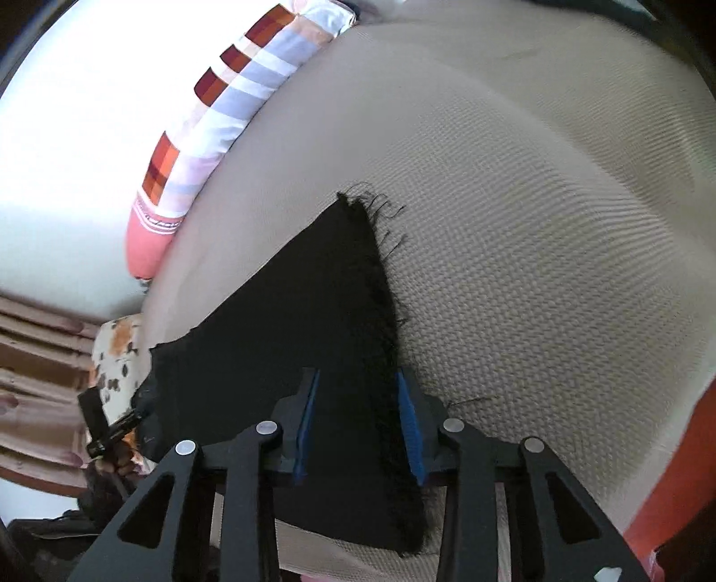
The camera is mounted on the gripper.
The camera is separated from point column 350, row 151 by 18.8 centimetres.
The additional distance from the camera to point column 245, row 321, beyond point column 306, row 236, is 2.9 centimetres.
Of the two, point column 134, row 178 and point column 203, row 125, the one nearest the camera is point column 203, row 125.
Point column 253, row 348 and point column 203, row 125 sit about 43.6 centimetres from each other.
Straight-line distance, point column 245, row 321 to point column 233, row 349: 3.0 centimetres.
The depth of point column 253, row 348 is 20.3 centimetres.
